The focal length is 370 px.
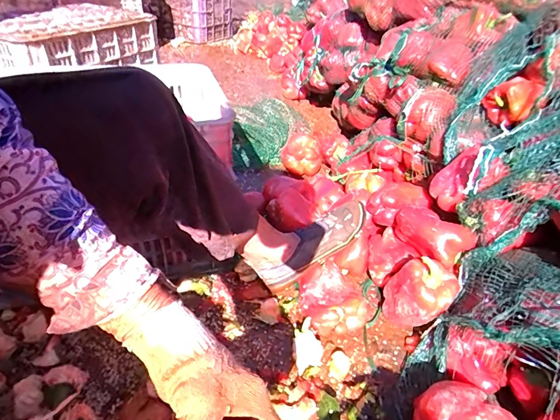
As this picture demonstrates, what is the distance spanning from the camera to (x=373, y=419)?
1.639 ft

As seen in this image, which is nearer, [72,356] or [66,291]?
[66,291]

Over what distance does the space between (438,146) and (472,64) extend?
0.207 metres

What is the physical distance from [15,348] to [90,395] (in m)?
0.136

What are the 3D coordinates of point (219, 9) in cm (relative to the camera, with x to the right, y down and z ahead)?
(-33.6, -112.1, 206.3)

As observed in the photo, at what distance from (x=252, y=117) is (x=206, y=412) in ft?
3.141

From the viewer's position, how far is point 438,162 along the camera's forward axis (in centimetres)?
77.7

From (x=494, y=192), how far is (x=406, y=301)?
22.4cm

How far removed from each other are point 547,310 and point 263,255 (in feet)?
1.278

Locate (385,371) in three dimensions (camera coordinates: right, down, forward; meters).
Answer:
(0.162, 0.248, 0.567)

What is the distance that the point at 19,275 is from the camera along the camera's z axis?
0.800 feet

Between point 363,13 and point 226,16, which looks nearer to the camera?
point 363,13

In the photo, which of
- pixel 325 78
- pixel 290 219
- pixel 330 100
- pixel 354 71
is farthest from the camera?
pixel 330 100

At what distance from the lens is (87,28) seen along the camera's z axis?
1.083m

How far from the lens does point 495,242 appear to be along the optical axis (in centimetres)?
56.0

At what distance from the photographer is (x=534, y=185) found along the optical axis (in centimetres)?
55.5

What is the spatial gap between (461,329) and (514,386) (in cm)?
10.5

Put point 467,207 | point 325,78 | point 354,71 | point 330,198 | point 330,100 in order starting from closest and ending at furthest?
point 467,207, point 330,198, point 354,71, point 325,78, point 330,100

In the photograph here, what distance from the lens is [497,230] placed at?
581mm

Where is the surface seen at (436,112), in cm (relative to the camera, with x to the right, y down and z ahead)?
(32.0, -19.8, 75.2)

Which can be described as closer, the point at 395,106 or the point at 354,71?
the point at 395,106

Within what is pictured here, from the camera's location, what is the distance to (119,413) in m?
0.481

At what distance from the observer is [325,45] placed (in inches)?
52.03
